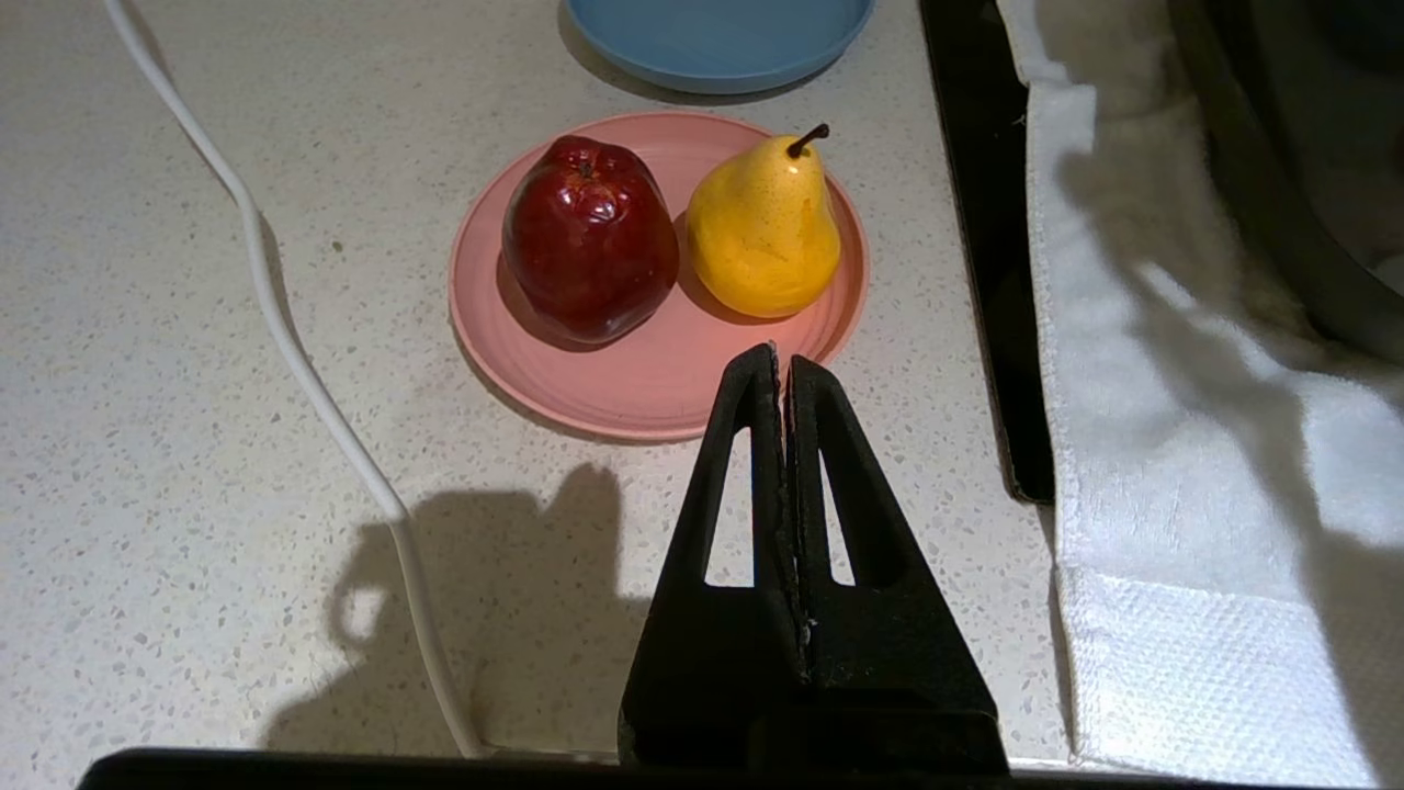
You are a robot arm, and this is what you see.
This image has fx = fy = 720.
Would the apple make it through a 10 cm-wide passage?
Yes

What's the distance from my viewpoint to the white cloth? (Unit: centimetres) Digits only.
29.4

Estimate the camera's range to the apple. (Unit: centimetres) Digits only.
26.7

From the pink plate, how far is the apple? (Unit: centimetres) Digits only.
7.6

